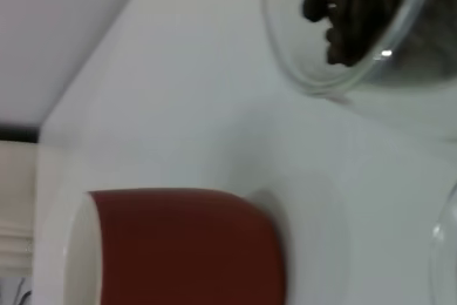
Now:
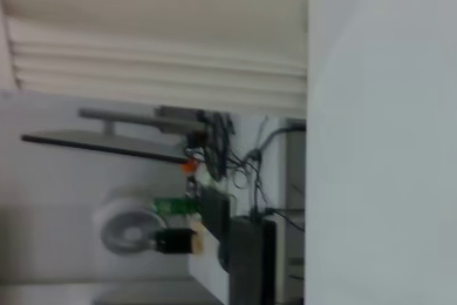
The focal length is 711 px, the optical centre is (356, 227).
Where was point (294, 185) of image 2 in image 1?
out of view
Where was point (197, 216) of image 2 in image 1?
out of view
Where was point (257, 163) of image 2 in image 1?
out of view
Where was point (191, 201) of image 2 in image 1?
out of view
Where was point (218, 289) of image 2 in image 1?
out of view
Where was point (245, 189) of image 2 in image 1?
out of view
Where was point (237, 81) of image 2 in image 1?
out of view
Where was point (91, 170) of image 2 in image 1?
out of view
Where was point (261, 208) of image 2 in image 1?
out of view
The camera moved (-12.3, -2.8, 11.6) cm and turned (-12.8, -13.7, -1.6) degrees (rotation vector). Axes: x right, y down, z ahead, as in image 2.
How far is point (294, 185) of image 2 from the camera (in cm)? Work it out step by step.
Same point in image 1: out of view, so can't triangulate
Estimated depth ≈ 134.2 cm
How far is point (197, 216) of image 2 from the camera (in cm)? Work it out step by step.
Same point in image 1: out of view, so can't triangulate
Estimated depth ≈ 237.1 cm
